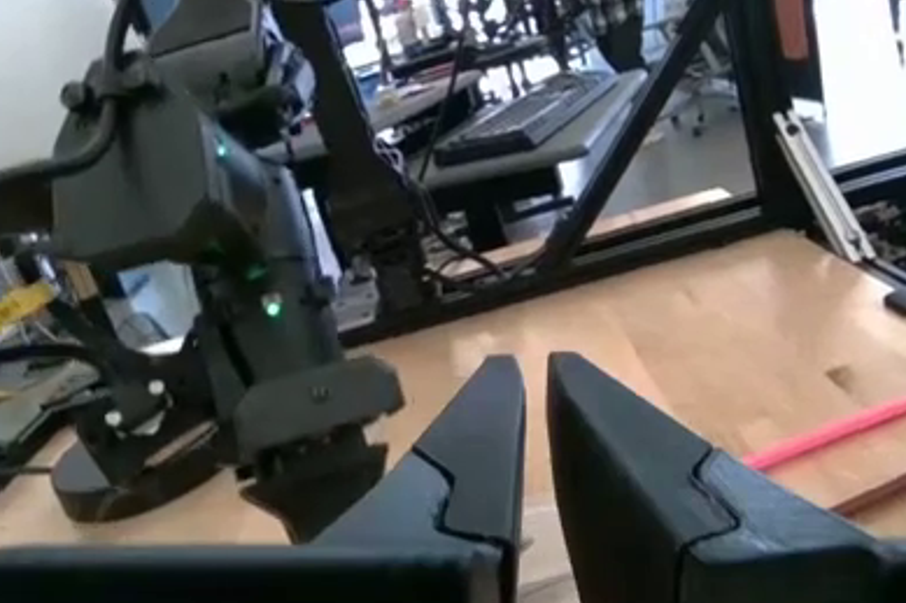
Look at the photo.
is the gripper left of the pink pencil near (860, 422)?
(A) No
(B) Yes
B
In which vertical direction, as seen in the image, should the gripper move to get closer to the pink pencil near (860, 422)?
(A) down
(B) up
A
